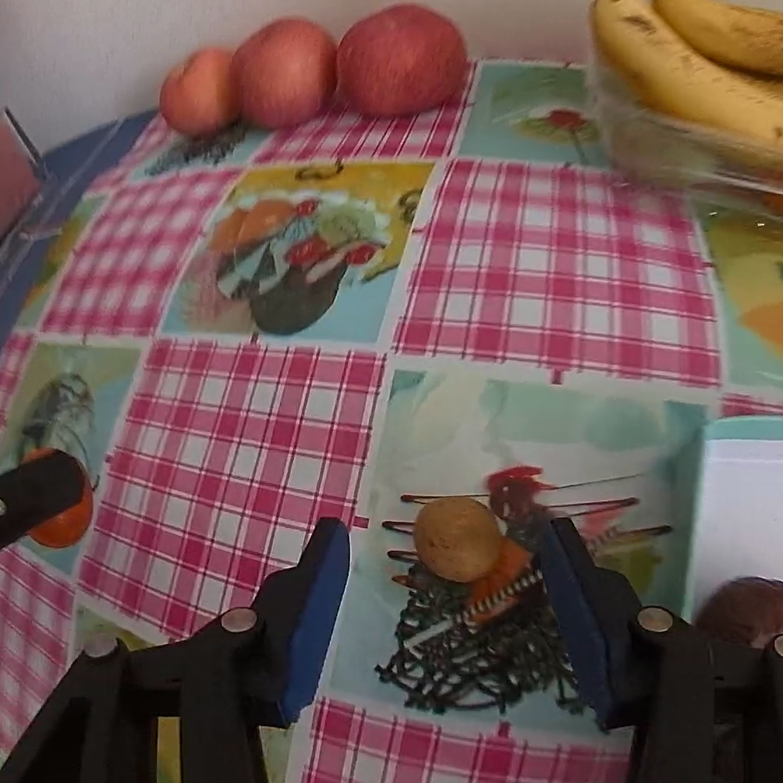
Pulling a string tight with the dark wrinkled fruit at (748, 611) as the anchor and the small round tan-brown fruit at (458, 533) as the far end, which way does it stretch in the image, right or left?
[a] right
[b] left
[b] left

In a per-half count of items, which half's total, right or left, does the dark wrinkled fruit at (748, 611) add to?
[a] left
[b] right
[b] right

